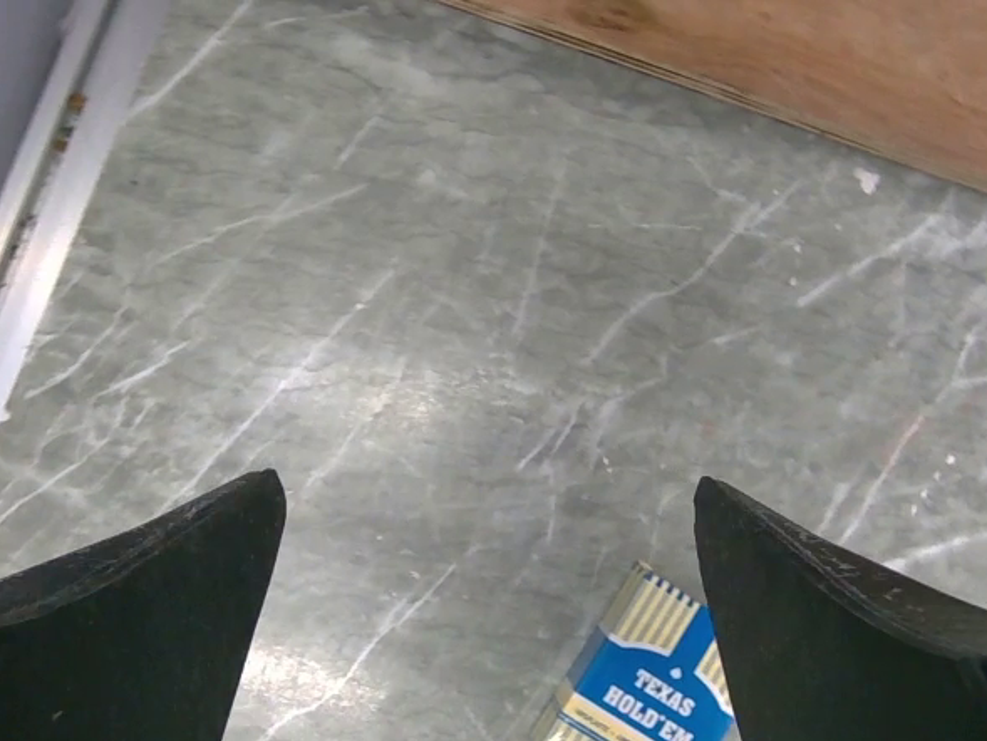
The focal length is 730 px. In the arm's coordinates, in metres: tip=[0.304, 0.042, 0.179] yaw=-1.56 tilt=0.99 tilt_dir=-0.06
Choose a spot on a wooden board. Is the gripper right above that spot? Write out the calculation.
Wooden board: at (977, 88)
Where the gripper would land: (458, 483)
Gap right in the picture ≈ 0.234 m
Gap up in the picture ≈ 0.185 m
Picture right, in the arm's axes = (cos(yaw), sin(yaw)) = (cos(-1.56), sin(-1.56)) = (0.011, -1.000)
Picture up, in the arm's axes = (-sin(yaw), cos(yaw)) = (1.000, 0.011)
Move = gap right × picture right + gap up × picture up = 0.234 × (0.011, -1.000) + 0.185 × (1.000, 0.011) = (0.188, -0.232) m
New position = tip + move = (0.304, 0.042) + (0.188, -0.232) = (0.492, -0.190) m
Length of the move = √(0.188² + (-0.232)²) = 0.299 m
Lined up (within 0.02 m)? 0.299 ≥ 0.02, so no
